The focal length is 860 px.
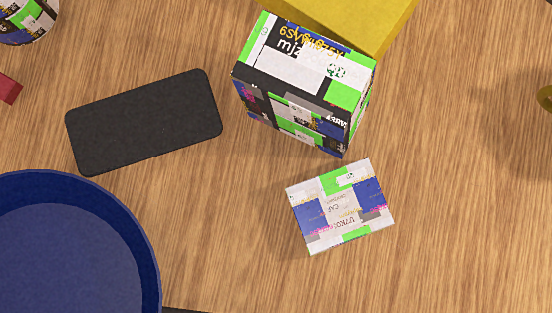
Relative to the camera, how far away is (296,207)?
2.571ft

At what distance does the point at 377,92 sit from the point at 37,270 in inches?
14.31

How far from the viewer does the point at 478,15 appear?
0.831 metres

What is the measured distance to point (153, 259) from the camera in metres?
0.769

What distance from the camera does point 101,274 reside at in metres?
0.811

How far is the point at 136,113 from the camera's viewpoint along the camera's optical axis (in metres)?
0.829

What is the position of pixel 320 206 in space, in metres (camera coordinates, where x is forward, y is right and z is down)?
(0.782, 0.040, 0.046)

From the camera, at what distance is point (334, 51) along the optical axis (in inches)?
26.32

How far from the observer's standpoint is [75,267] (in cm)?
81.4

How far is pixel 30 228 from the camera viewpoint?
82.2 centimetres

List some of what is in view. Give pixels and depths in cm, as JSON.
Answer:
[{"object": "phone", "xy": [142, 123], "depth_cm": 82.7}, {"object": "pan", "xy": [53, 288], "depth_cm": 81.2}, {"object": "box", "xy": [339, 206], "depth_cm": 78.1}]

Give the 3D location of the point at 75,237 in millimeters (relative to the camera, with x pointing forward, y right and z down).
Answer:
(818, -190, 77)
